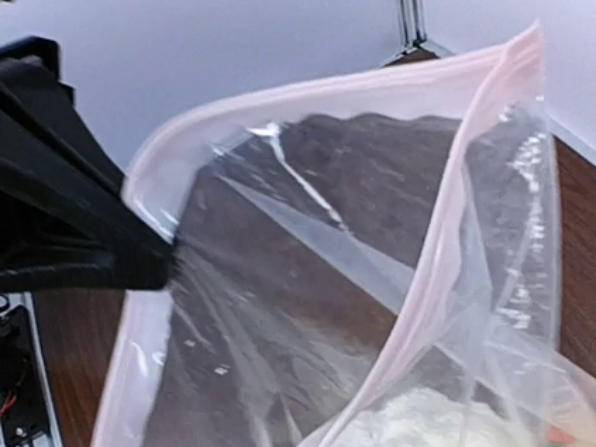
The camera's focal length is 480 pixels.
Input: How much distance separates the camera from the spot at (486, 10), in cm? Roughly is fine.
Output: 58 centimetres.
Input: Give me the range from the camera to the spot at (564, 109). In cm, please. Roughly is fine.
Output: 55 centimetres.
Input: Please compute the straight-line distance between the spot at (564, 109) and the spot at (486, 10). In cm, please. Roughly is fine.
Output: 17 centimetres.
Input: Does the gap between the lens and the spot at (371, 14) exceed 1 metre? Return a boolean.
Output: False
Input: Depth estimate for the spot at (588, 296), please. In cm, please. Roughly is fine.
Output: 42 centimetres.
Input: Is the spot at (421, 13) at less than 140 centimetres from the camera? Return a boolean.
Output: True
